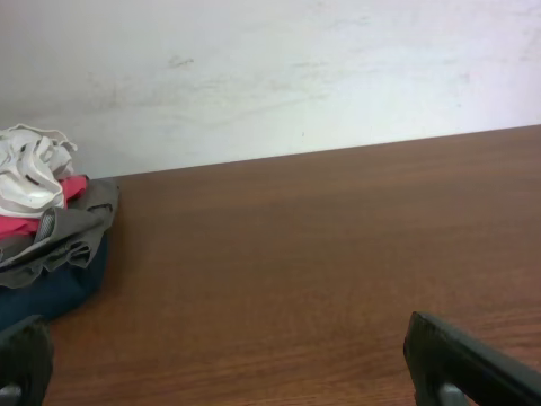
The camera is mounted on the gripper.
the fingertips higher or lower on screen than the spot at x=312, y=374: higher
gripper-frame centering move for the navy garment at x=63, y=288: 14.9cm left, 13.8cm down
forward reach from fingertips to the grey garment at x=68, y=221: 22.8cm
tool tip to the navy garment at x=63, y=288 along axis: 18.8cm
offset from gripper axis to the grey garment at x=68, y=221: 15.2cm left, 9.3cm down
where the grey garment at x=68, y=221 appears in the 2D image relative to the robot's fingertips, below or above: above
